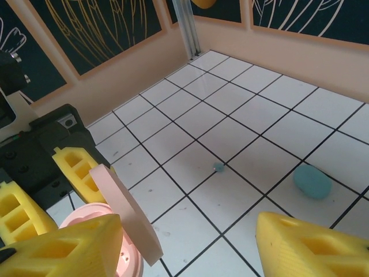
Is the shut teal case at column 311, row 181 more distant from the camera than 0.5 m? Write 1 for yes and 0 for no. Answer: 0
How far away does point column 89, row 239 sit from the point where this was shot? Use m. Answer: 0.069 m
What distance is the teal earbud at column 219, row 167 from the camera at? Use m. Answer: 0.449 m
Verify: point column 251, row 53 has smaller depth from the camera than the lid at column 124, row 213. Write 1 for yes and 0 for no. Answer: 0
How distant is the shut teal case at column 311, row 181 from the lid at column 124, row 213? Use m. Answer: 0.349 m
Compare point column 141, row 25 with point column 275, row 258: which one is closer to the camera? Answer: point column 275, row 258
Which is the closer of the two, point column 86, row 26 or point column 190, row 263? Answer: point column 190, row 263
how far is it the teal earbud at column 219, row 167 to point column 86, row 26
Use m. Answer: 0.537 m
